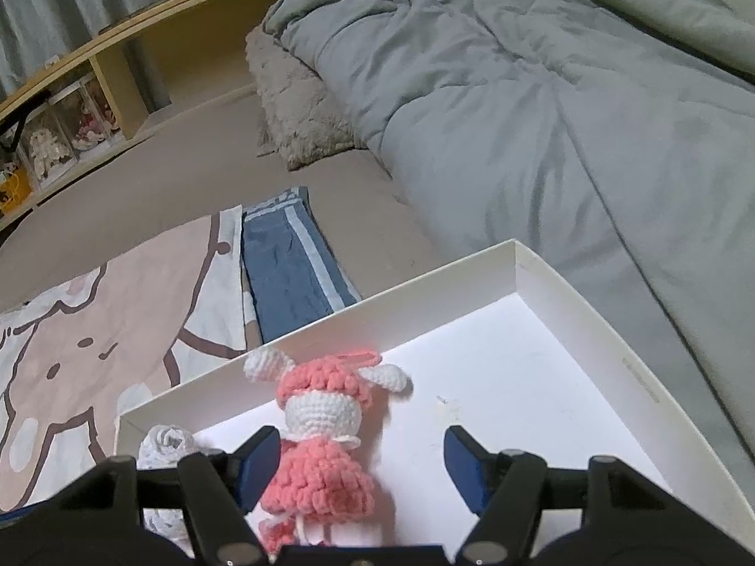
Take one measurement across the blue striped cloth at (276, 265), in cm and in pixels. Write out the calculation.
Physical span: about 8.4 cm
Opposite edges: (249, 278), (326, 244)
Span in pixels = sqrt((326 - 249)^2 + (278 - 244)^2) = 84 px
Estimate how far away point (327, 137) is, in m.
0.58
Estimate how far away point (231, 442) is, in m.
0.28
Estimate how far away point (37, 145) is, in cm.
79.2
